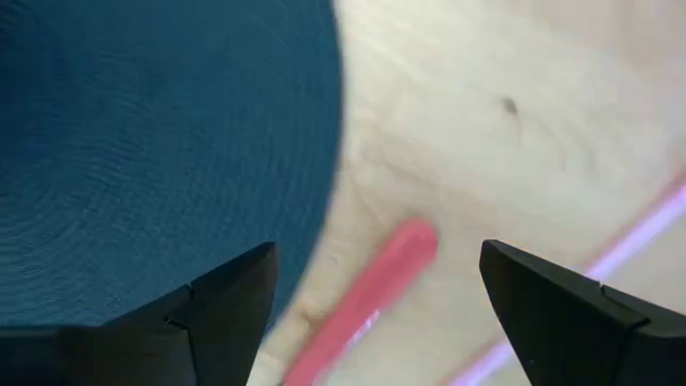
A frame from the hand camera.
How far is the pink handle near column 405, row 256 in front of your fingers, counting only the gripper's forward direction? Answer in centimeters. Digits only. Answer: 4.2
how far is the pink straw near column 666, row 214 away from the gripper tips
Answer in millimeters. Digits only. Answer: 123
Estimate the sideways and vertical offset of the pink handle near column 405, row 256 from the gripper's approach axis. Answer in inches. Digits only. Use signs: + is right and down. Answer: [0.7, 1.0]
